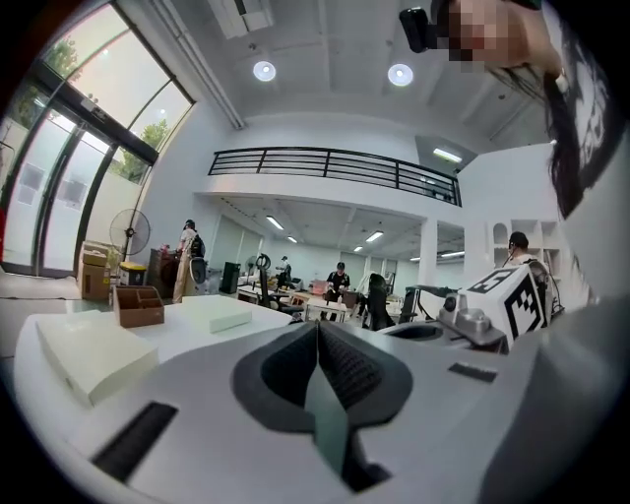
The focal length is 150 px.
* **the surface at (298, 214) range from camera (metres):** 4.258
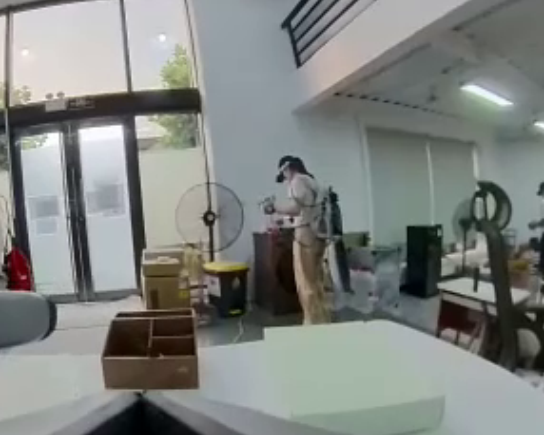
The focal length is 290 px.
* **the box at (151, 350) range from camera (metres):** 0.502
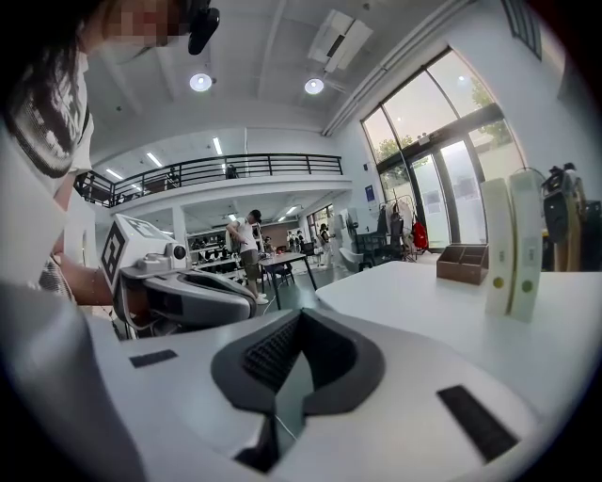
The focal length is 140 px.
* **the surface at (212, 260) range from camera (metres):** 3.744
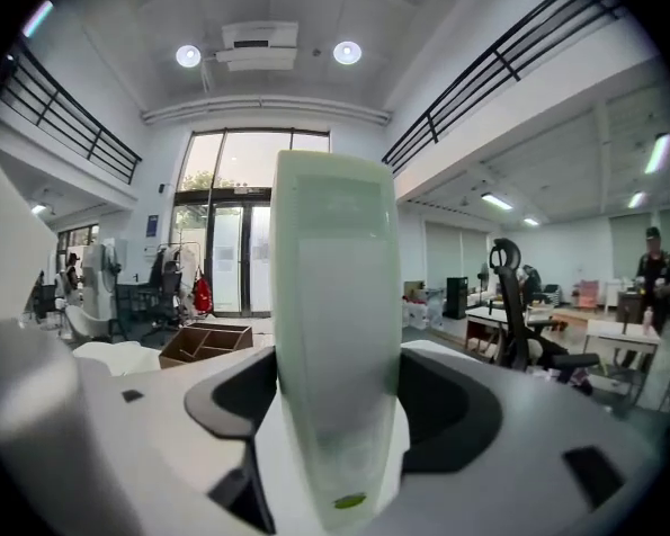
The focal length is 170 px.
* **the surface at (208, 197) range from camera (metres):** 2.935
